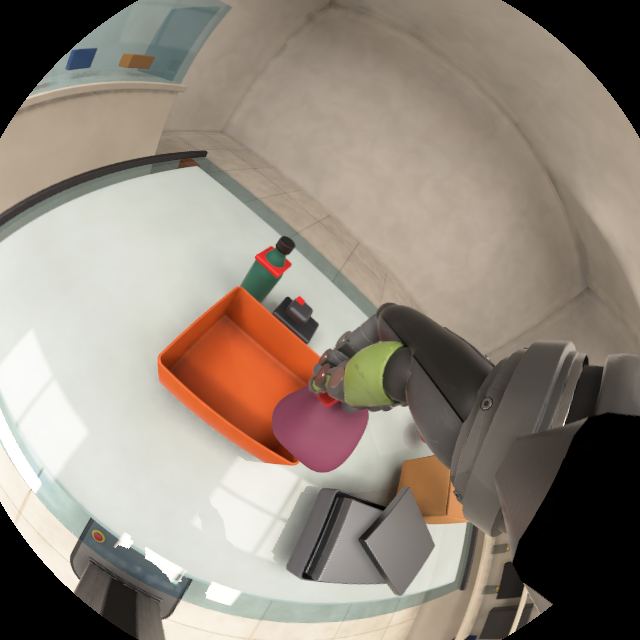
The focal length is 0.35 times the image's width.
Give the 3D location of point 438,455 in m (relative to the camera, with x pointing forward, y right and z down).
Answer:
(0.059, 0.041, 0.046)

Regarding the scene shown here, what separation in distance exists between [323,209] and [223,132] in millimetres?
2357

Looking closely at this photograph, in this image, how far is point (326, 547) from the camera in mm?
206

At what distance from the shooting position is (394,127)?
1.969 metres

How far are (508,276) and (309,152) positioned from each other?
11.409 ft

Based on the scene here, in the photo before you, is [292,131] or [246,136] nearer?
[292,131]

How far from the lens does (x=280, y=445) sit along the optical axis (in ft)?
1.032

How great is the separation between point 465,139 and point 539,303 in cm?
281.3

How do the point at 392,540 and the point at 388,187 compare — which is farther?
the point at 388,187

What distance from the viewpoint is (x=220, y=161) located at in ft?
6.709

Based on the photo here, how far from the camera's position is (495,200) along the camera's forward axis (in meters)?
2.002

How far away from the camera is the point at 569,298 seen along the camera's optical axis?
205.1 centimetres

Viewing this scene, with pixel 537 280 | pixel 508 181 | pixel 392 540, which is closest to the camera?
pixel 392 540

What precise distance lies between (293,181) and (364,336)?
346.0 cm

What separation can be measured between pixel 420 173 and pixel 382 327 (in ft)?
10.251

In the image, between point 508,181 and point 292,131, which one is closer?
point 508,181

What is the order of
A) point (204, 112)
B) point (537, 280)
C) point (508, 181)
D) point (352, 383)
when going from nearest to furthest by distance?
point (352, 383) → point (508, 181) → point (204, 112) → point (537, 280)

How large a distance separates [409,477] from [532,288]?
383.4cm

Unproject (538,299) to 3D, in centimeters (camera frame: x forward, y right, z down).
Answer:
(238.9, 361.9, -34.0)

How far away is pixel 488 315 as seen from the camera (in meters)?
2.954

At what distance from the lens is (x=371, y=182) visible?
8.354 feet

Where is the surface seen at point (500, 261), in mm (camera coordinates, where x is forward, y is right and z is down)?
(2425, 2655, -861)

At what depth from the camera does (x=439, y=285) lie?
9.984 ft
